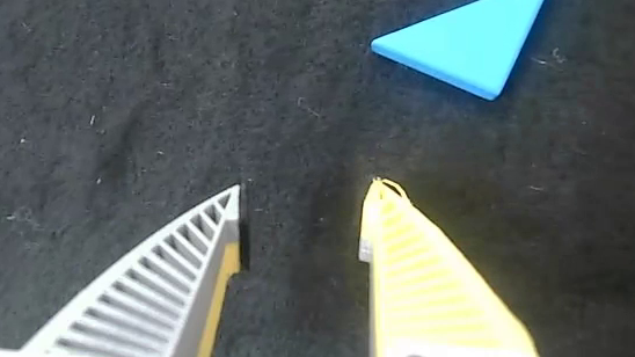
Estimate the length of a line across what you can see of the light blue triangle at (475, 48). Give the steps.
Real size ≈ 2.5 cm
Opposite edges: (460, 7), (495, 99)
Size in the image = √((495 − 460)² + (99 − 7)²) = 98 px
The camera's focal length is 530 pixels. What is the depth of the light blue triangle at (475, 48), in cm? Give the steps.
Distance from the camera = focal length × real size ÷ size in the image = 530 × 2.5 ÷ 98 = 13.5 cm
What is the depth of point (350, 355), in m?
0.133
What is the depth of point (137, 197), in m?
0.152
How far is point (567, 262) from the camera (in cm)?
12.6
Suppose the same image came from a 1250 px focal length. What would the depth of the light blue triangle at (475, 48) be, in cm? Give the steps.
Distance from the camera = focal length × real size ÷ size in the image = 1250 × 2.5 ÷ 98 = 31.9 cm
